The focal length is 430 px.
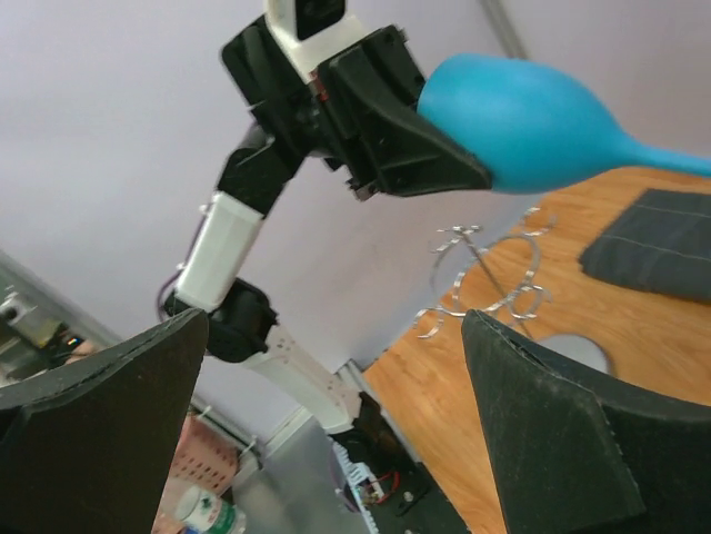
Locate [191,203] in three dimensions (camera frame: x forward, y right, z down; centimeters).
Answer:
(81.2, -30.3, -11.5)

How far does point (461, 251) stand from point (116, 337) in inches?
30.15

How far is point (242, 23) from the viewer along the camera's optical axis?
0.75m

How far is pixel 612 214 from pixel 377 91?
734 mm

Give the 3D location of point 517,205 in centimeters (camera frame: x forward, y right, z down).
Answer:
(105.7, 40.4, -14.4)

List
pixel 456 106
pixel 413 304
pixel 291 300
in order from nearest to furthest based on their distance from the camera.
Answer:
pixel 456 106, pixel 291 300, pixel 413 304

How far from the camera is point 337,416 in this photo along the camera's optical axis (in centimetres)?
63.7

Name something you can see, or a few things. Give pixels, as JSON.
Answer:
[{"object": "glass", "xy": [533, 117]}]

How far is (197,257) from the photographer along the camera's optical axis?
18.76 inches

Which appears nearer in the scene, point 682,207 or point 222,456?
point 682,207

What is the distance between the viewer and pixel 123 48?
70.7 cm

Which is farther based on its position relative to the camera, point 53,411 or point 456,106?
point 456,106

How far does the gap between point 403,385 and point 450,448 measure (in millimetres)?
187

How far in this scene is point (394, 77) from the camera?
27.5cm

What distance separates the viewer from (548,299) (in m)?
0.77

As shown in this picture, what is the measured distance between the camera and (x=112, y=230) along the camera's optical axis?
2.558ft

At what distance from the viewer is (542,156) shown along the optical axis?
0.748ft

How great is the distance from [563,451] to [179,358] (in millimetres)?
101
